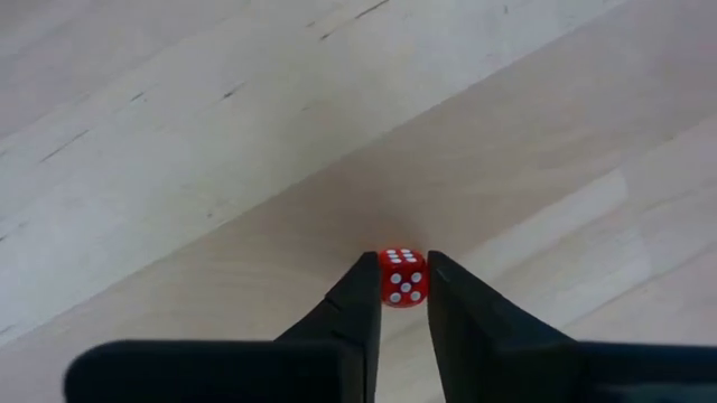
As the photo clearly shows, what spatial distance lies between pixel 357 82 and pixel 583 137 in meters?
0.071

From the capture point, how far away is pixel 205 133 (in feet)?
0.297

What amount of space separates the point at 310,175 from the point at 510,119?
5.9 centimetres

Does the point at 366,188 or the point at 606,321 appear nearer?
the point at 366,188

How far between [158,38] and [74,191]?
0.044m

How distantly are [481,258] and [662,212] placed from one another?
0.067 m

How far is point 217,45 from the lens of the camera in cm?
8.6

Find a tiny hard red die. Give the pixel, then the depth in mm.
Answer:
[400,278], 97 mm

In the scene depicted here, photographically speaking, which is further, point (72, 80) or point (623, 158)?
point (623, 158)

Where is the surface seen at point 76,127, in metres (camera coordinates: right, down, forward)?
(-0.068, -0.019, 0.085)

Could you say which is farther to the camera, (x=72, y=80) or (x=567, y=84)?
(x=567, y=84)

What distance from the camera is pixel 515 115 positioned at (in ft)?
0.340

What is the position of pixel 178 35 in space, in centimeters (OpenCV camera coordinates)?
(-4.3, -4.0, 8.4)

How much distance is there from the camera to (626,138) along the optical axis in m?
0.112

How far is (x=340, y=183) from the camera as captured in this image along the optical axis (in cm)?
10.1

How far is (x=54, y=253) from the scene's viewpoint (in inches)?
3.66

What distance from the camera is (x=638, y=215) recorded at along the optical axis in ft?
0.396

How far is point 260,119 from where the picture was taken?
0.092 meters
